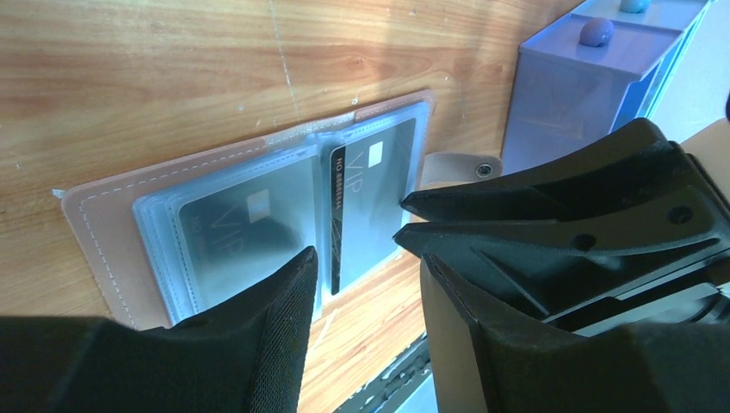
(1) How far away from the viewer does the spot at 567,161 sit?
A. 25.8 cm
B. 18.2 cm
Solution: B.
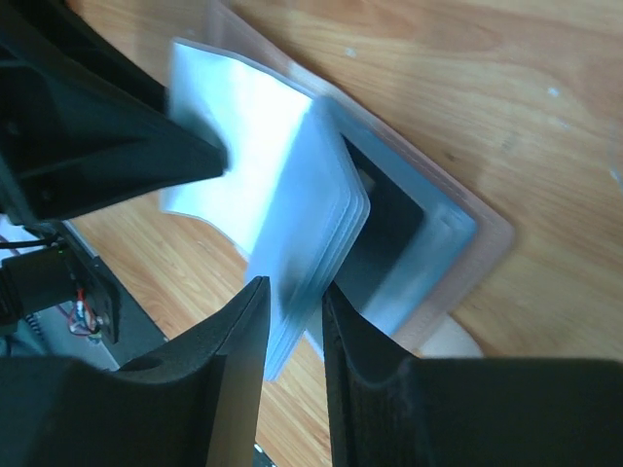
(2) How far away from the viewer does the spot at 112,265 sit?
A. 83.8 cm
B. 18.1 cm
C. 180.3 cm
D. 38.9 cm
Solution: D.
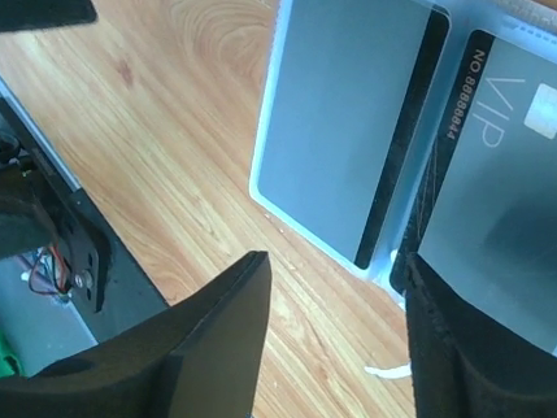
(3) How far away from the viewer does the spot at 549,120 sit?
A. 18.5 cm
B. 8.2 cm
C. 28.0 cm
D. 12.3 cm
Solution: D.
